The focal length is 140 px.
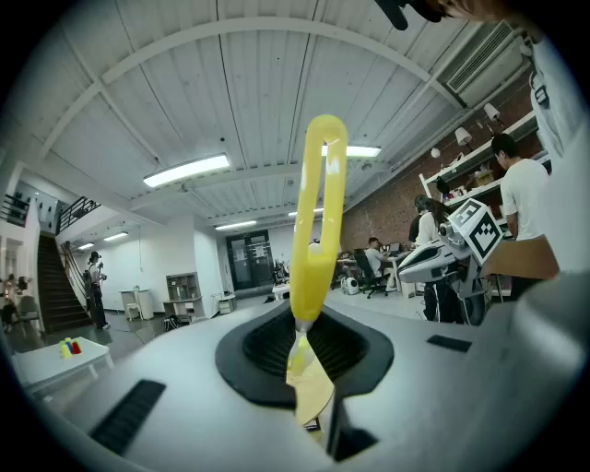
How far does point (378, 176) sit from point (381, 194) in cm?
47.3

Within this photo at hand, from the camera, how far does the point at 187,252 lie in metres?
2.888

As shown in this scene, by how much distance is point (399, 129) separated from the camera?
170.2cm

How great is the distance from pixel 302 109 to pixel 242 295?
5396 millimetres

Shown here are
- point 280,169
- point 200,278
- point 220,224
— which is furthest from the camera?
point 220,224

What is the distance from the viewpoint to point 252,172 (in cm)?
221.9

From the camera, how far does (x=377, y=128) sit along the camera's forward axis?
5.641 feet

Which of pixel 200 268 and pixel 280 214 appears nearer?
pixel 200 268

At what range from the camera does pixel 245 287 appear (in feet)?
15.391

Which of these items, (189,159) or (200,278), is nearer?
(189,159)

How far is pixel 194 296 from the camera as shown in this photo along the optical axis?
2659mm

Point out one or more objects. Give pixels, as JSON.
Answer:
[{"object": "yellow brush", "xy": [312, 262]}]

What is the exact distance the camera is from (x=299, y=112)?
54.50 inches

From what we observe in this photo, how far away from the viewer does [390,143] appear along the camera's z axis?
6.815ft

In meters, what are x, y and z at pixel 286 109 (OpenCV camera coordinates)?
(-0.118, -1.436, 1.303)

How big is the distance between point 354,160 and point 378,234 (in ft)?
7.100

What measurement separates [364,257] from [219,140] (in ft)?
10.431

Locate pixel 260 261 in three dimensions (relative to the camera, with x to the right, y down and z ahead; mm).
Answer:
(-1326, 1068, 4976)
